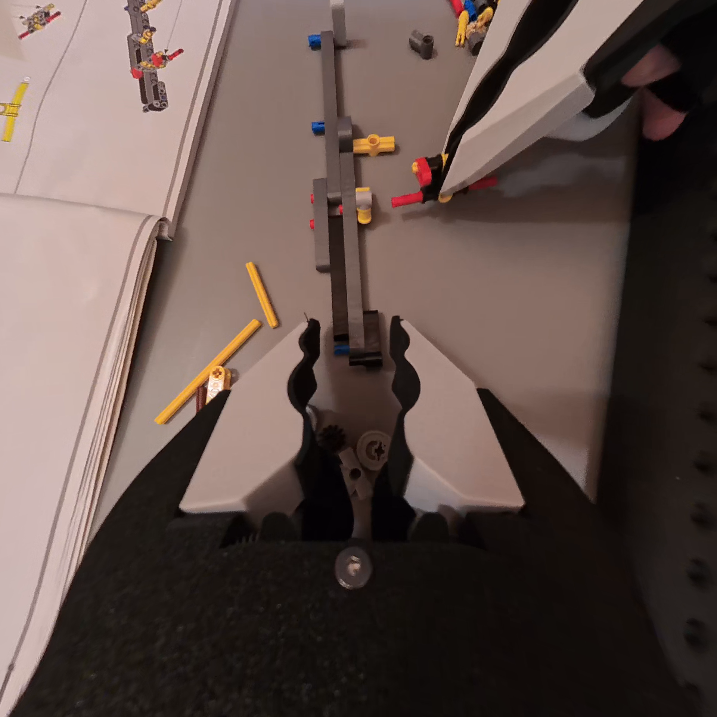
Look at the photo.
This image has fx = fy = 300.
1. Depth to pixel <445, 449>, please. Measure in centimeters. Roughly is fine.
8 cm
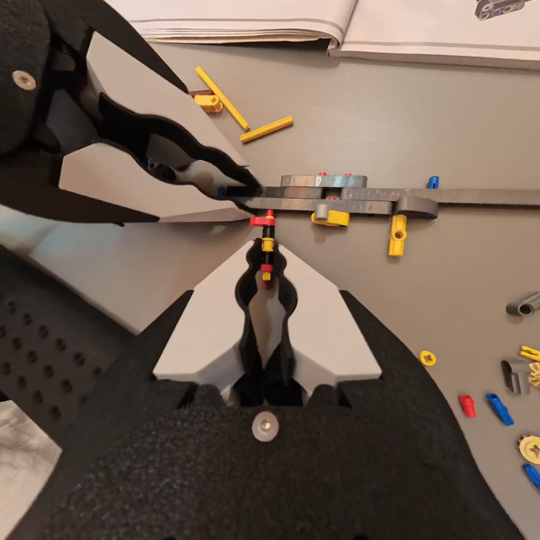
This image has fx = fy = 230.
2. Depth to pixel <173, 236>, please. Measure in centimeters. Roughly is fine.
18 cm
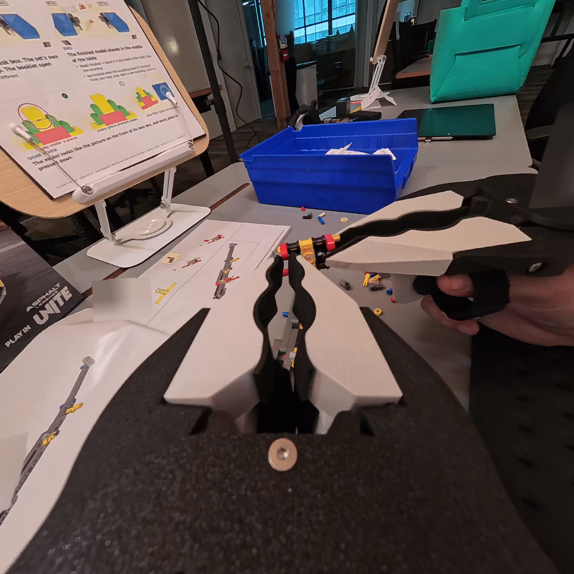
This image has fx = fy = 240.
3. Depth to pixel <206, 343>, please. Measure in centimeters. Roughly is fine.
8 cm
